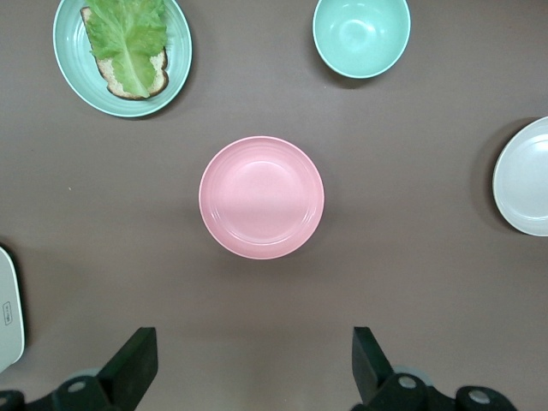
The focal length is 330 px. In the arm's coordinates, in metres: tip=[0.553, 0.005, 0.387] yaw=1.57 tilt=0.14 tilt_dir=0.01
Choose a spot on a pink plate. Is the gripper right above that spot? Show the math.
Pink plate: pixel (262, 197)
Going straight down, the gripper lands at: (269, 193)
Gap right in the picture ≈ -0.012 m
Gap up in the picture ≈ -0.006 m
Picture right, in the arm's axes = (cos(yaw), sin(yaw)) = (cos(1.57), sin(1.57)) = (0.001, 1.000)
Picture up, in the arm's axes = (-sin(yaw), cos(yaw)) = (-1.000, 0.001)
Move = gap right * picture right + gap up * picture up = -0.012 * (0.001, 1.000) + (-0.006) * (-1.000, 0.001) = (0.006, -0.012) m
New position = tip + move = (0.553, 0.005) + (0.006, -0.012) = (0.559, -0.007) m
Length of the move = sqrt(0.006^2 + (-0.012)^2) = 0.013 m
Lined up (within 0.02 m)? 0.013 < 0.02, so yes
